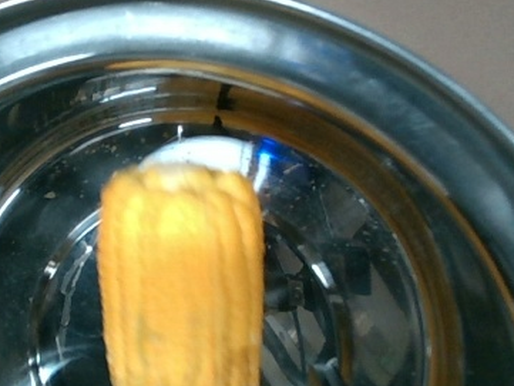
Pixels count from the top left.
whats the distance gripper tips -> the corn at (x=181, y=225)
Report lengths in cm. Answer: 4.9
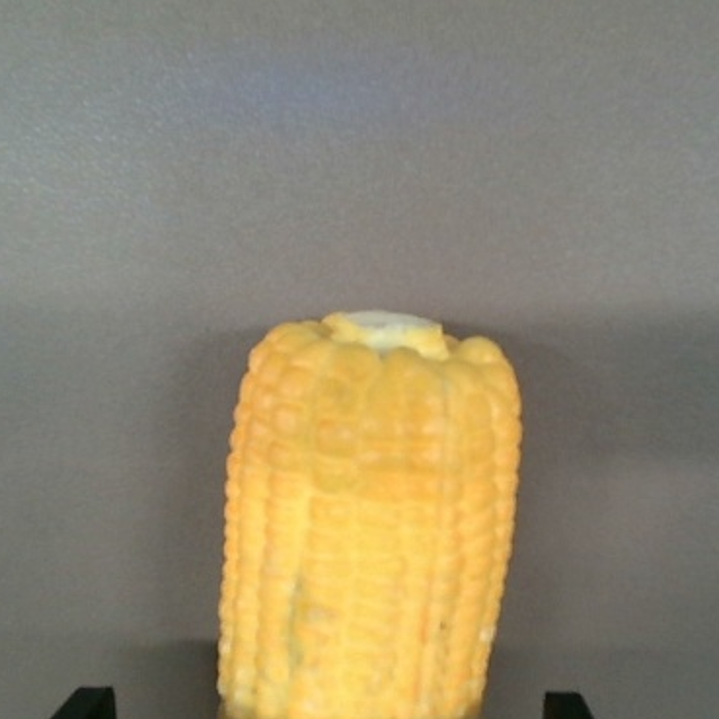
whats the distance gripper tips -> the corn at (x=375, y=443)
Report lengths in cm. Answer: 7.8
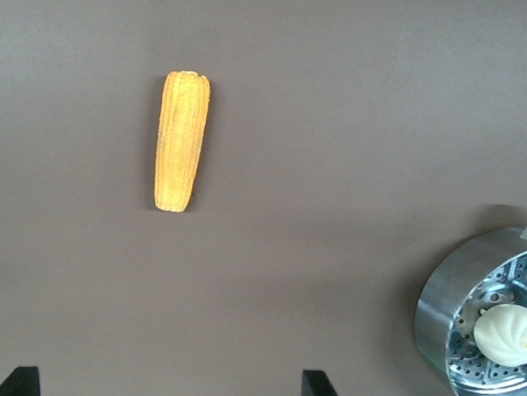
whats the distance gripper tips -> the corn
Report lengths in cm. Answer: 35.4
